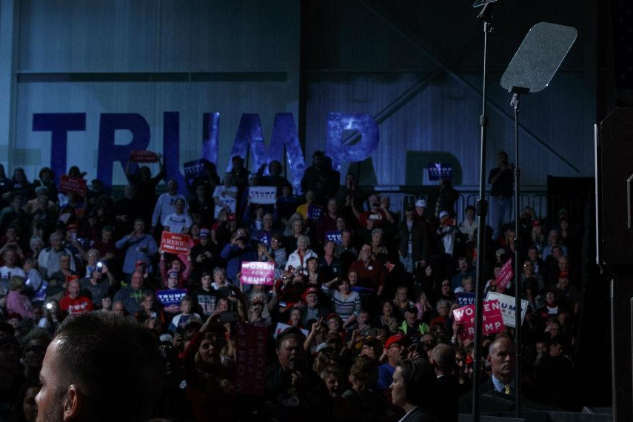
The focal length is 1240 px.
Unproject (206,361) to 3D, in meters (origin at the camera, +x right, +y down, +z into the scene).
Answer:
(-0.69, 0.95, 8.02)

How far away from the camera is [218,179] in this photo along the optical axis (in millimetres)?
17880

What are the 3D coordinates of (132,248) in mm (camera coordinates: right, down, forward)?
(-2329, 477, 16289)

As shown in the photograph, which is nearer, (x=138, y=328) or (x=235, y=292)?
(x=138, y=328)

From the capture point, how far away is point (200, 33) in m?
19.5

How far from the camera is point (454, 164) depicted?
60.6 ft

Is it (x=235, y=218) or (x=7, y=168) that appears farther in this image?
(x=7, y=168)

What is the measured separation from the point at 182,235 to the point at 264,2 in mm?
5378

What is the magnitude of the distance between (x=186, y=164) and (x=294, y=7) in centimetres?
303

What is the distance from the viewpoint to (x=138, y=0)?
19761 millimetres

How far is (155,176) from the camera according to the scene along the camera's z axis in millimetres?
19064

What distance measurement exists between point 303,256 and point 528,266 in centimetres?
262

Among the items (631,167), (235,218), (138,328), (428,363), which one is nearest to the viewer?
(138,328)

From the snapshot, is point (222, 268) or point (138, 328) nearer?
point (138, 328)

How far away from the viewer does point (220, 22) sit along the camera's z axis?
63.7 feet

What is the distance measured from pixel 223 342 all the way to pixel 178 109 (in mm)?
11580

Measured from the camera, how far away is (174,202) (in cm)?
1695

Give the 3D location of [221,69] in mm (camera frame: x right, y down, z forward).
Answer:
(-1436, -2163, 19320)

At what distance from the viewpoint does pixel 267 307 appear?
12692mm

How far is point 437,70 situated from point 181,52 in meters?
4.03

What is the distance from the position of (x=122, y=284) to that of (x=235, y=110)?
173 inches

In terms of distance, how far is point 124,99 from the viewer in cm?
1964

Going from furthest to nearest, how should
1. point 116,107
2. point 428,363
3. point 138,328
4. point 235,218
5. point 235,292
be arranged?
1. point 116,107
2. point 235,218
3. point 235,292
4. point 428,363
5. point 138,328
